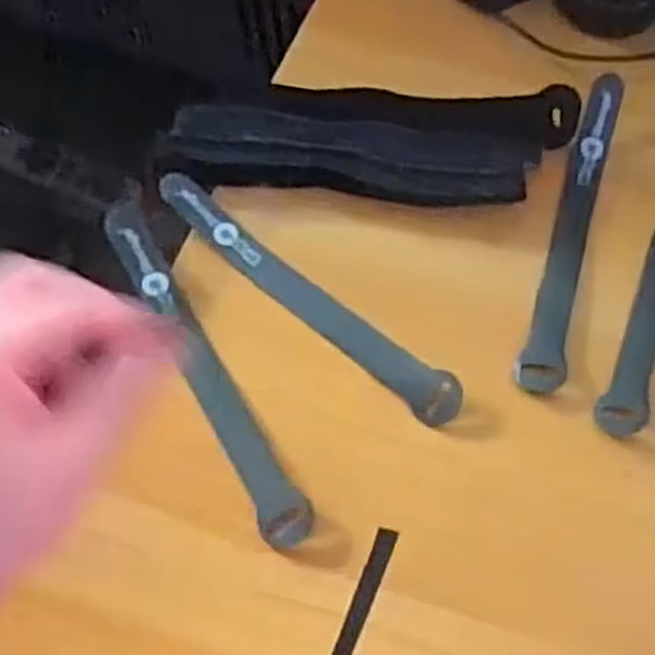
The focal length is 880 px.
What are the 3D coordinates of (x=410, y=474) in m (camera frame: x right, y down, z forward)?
(0.042, 0.073, 0.428)

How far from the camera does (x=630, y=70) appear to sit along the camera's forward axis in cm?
54.2

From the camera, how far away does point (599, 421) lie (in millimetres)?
423

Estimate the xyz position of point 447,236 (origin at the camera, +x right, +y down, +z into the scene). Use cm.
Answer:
(7.0, -5.1, 49.6)

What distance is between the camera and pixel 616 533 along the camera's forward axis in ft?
1.32

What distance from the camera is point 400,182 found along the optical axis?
0.51 meters

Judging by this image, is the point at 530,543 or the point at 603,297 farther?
the point at 603,297

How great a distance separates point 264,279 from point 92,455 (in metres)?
0.19

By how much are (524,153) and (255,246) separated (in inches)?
6.31

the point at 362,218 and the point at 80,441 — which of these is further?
the point at 362,218

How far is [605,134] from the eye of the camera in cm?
50.7

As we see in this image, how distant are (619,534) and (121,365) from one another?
24.4 centimetres

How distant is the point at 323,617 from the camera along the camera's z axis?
15.35 inches

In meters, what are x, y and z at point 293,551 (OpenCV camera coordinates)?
(-0.014, 0.104, 0.404)

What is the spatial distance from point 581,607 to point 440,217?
230mm

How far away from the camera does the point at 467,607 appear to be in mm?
396

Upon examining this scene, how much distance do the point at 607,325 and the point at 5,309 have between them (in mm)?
292

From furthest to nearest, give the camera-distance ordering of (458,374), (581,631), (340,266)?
1. (340,266)
2. (458,374)
3. (581,631)

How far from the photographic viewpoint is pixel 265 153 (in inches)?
20.15

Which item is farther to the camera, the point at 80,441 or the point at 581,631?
the point at 581,631

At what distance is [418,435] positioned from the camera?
1.420ft

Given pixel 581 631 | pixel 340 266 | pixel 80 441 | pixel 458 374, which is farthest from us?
pixel 340 266

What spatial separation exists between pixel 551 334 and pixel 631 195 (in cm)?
10.8
